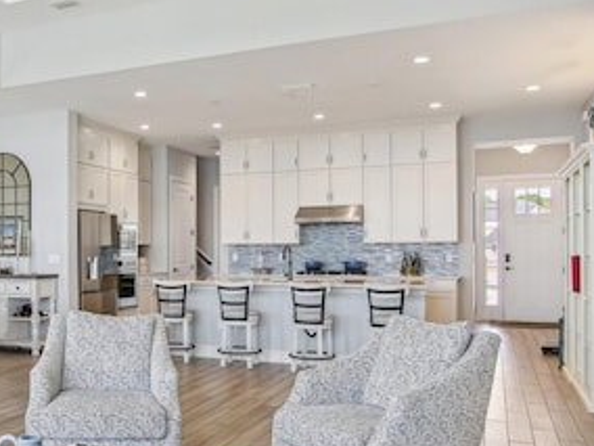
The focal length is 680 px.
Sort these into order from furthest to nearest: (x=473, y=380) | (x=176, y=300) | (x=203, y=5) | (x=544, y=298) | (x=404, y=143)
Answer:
(x=544, y=298)
(x=404, y=143)
(x=176, y=300)
(x=203, y=5)
(x=473, y=380)

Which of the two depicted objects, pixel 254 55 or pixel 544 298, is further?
pixel 544 298

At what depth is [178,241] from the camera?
422 inches

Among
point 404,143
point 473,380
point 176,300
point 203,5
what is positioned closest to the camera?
point 473,380

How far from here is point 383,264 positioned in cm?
955

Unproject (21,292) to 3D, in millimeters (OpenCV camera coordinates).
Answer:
(-3100, 781, 7217)

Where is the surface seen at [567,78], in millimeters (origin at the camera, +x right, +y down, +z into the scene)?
(2509, -1377, 7324)

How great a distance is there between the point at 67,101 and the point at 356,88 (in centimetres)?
306

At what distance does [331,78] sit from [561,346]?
11.8ft

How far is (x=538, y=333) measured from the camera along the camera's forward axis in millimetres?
10271

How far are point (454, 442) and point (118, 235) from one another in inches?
257

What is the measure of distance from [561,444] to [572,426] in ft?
1.75

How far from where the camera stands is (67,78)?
20.6 ft

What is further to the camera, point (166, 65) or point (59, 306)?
point (59, 306)

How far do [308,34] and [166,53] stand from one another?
4.14 ft

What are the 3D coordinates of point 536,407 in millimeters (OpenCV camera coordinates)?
(1738, 1396, 5585)

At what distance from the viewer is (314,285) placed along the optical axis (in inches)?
262

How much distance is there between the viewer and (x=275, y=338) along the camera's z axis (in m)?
7.19

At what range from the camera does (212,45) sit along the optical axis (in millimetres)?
5779

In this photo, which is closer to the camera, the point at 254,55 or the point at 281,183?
the point at 254,55

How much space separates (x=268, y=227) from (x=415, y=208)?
75.6 inches

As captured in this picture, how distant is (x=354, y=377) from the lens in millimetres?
3505

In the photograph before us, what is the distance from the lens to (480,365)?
120 inches
